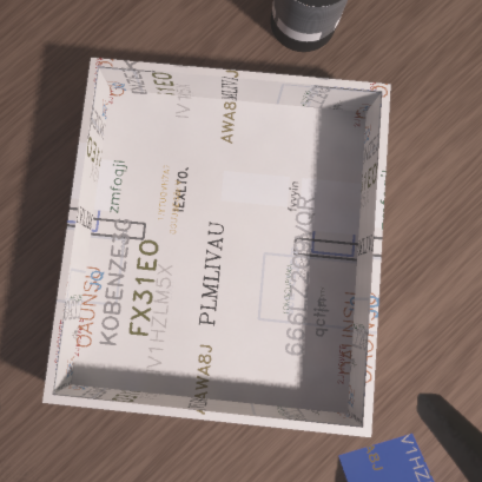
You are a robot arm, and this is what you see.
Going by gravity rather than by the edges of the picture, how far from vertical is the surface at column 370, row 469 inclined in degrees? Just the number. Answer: 62
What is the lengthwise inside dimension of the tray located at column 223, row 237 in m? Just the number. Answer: 0.185
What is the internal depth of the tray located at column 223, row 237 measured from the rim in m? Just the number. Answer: 0.035
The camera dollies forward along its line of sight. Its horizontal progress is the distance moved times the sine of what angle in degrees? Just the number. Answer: 7
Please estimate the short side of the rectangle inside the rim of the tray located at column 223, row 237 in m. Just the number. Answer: 0.164
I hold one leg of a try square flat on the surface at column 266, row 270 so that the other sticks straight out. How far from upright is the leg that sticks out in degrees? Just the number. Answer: 0
